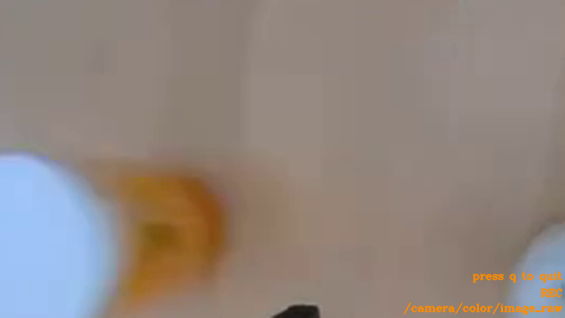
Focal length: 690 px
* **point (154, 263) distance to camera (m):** 0.188
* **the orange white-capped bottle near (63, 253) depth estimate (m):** 0.165
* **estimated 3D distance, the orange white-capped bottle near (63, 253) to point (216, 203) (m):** 0.065
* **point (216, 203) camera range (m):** 0.223
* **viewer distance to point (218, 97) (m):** 0.225
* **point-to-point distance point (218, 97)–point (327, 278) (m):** 0.065
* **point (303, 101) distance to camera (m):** 0.215
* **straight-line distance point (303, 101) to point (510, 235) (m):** 0.074
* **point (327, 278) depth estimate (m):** 0.211
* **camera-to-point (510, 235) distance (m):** 0.190
